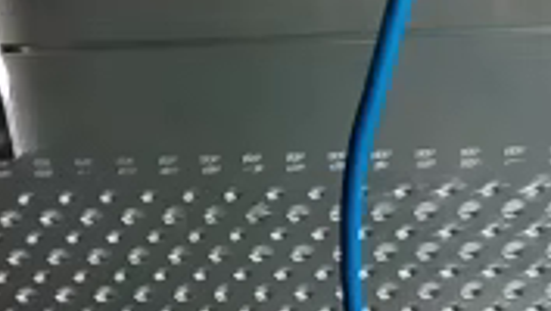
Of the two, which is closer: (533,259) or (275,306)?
(533,259)

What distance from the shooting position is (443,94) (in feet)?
1.353

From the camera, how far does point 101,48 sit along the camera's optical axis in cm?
43.9

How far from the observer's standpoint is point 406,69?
0.413 meters

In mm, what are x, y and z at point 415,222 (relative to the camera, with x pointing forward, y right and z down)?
(429, 65, 30)

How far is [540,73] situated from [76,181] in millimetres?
220

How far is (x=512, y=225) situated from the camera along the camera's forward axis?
0.420 m

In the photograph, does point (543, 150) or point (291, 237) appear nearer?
point (543, 150)

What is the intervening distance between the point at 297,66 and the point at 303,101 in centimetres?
1.5

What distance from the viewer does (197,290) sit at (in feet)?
1.506

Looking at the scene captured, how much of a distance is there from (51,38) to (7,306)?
13.7cm

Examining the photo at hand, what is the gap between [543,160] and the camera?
1.348ft

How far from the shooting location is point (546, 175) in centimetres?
41.2

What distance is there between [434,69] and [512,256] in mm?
94

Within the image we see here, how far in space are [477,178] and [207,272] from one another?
13.9 centimetres

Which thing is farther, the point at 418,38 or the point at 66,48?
the point at 66,48

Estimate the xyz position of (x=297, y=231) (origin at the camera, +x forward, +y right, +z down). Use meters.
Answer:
(0.442, 0.010, 0.036)

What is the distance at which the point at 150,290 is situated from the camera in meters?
0.467

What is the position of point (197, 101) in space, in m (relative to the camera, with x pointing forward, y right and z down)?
(0.435, -0.035, -0.024)

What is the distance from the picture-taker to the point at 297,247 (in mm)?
445

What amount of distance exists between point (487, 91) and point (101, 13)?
0.173 meters
